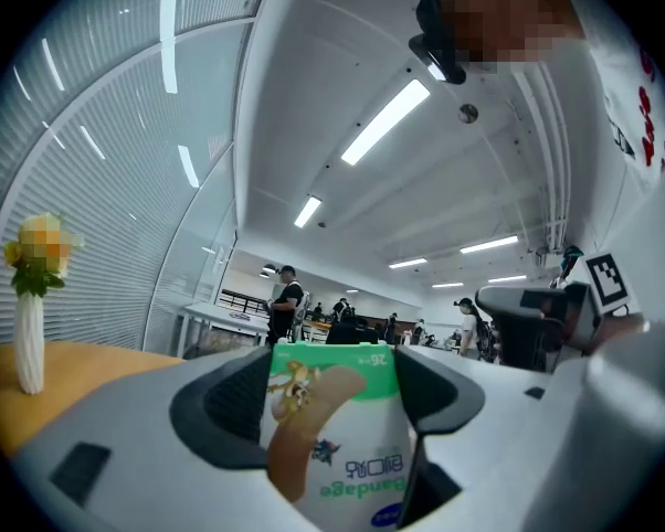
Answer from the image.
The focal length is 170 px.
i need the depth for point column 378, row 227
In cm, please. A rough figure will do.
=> 404
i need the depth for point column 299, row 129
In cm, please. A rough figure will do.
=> 197
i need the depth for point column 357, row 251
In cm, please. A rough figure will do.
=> 518
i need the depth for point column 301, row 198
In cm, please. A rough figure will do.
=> 347
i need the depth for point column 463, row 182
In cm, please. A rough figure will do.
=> 216
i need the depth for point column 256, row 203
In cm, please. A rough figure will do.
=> 358
